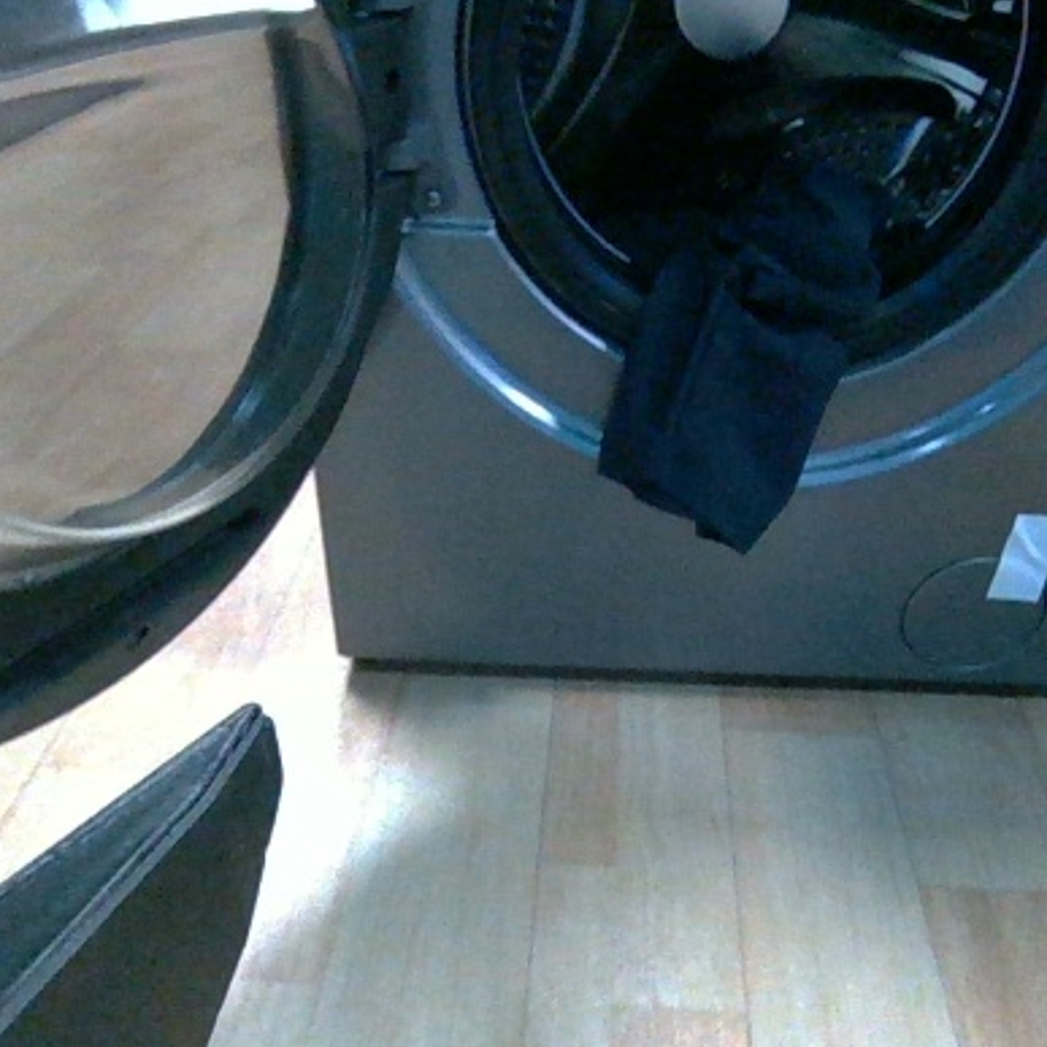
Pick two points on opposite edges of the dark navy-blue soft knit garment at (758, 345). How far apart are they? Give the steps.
Actual span ≈ 14.4 cm
Endpoints: (644, 298), (839, 379)
Span in the image = √((839 − 644)² + (379 − 298)²) = 211 px
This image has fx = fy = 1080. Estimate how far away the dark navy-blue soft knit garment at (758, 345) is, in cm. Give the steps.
Distance from the camera = focal length × actual span / span in the image = 1080 × 14.4 / 211 = 73.7 cm
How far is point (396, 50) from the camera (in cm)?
60.2
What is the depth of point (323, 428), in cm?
64.8
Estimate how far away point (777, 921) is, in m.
0.753
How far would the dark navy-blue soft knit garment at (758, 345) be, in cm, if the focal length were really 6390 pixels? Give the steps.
Distance from the camera = focal length × actual span / span in the image = 6390 × 14.4 / 211 = 436.1 cm
